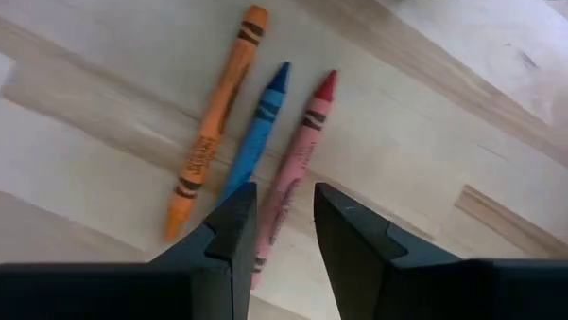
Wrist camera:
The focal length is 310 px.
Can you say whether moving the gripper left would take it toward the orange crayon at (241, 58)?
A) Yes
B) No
A)
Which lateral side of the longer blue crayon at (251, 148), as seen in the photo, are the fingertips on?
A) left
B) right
B)
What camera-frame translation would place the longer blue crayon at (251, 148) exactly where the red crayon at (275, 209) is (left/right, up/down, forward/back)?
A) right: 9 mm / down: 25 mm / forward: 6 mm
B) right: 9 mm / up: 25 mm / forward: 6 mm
A)
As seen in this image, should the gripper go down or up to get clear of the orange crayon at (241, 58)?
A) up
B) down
B)
